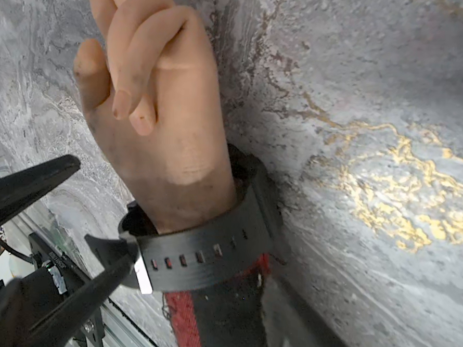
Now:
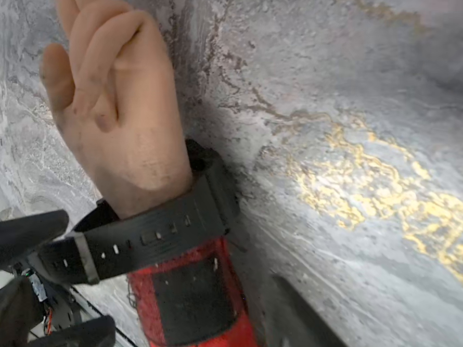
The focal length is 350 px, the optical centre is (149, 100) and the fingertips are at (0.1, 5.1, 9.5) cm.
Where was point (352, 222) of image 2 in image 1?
[416, 244]
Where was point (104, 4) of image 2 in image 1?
out of view
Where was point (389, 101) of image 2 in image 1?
out of view
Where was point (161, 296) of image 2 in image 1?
[200, 311]
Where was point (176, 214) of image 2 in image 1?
[221, 230]
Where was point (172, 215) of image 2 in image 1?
[216, 231]
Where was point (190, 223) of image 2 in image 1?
[234, 239]
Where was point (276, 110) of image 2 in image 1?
[330, 118]
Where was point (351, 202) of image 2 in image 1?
[415, 223]
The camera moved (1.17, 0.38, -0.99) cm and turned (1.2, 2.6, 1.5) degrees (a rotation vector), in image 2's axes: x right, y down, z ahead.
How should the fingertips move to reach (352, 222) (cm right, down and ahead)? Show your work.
Same point in image 1: (416, 244)
Lens distortion: small
With the camera's turn undone = (416, 244) rotated by (-1.2, -2.6, -1.5) degrees = (397, 241)
Shift in x = 397 - 352 = 45 px
Pixels from centre = 397 - 149 = 248 px
Depth = (focal length * move right - pixels from centre * move ahead) / shift = (350 * 1.17 - 248 * (-0.99)) / 45 = (409.5 - (-245.52)) / 45 = 655.02 / 45 = 14.6 cm
Right of the camera ≈ 8.5 cm
Down from the camera ≈ 4.8 cm
From the fingertips = (right, down, depth) - fingertips = (8.5, 4.8, 14.6) - (0.1, 5.1, 9.5) = (8.4, -0.3, 5.1) cm
Between the fingers? no
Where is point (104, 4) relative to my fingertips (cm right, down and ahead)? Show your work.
Same point in image 1: out of view, so can't triangulate
Depth by eye ≈ 17.0 cm
Right of the camera ≈ -2.2 cm
Down from the camera ≈ -4.3 cm
From the fingertips = (right, down, depth) - fingertips = (-2.2, -4.3, 17.0) - (0.1, 5.1, 9.5) = (-2.3, -9.4, 7.5) cm
Between the fingers? no
